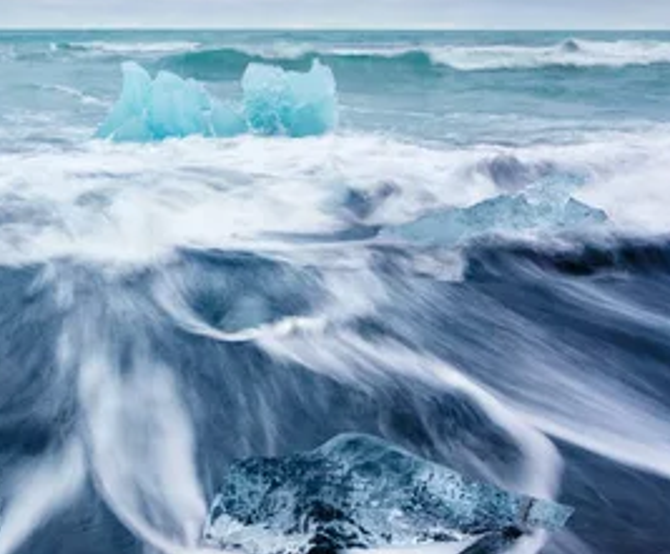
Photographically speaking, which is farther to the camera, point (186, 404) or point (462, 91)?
point (462, 91)

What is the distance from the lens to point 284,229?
709 centimetres

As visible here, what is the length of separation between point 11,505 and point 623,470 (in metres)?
2.44

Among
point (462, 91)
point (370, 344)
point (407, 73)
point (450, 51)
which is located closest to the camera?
point (370, 344)

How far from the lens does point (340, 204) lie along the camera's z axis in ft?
26.1

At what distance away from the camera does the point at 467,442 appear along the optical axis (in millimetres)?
3723

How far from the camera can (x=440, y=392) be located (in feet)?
13.8

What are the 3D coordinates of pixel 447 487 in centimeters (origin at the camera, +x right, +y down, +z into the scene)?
(35, 69, 282)

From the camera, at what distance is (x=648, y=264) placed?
662 centimetres

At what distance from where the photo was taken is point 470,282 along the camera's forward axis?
5964 mm

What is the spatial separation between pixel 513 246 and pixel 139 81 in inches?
259

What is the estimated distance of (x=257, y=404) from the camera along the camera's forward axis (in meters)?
3.89

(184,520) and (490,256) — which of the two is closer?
(184,520)

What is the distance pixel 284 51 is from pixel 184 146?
2573cm

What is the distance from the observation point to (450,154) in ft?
36.4

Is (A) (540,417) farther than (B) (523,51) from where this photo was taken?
No

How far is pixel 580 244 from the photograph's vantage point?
6.79 metres

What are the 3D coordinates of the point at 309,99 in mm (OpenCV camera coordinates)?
(-391, -2666, 11737)

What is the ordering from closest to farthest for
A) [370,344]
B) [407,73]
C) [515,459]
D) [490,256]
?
[515,459] < [370,344] < [490,256] < [407,73]

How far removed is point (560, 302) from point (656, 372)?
1.05 meters

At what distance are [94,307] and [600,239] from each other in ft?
13.8

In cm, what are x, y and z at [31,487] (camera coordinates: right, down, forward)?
(-118, 82, 299)

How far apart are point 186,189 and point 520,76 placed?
2123 cm
